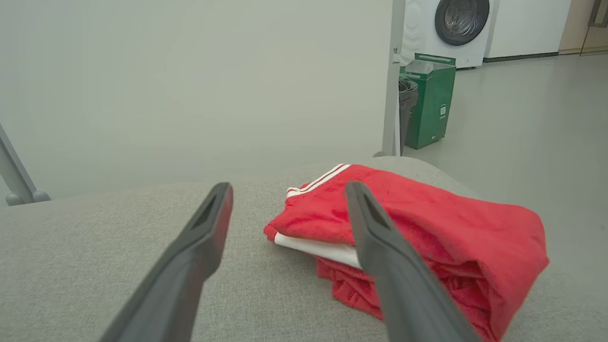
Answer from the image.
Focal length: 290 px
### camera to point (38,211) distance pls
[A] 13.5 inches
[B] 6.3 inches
A

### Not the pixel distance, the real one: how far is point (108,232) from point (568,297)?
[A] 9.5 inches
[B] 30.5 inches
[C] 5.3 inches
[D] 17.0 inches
D

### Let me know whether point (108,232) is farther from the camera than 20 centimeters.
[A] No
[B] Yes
B

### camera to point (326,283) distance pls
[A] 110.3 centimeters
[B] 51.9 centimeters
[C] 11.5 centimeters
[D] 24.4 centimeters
D

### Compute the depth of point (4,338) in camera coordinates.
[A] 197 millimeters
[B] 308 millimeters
A

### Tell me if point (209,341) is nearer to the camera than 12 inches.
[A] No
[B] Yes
B

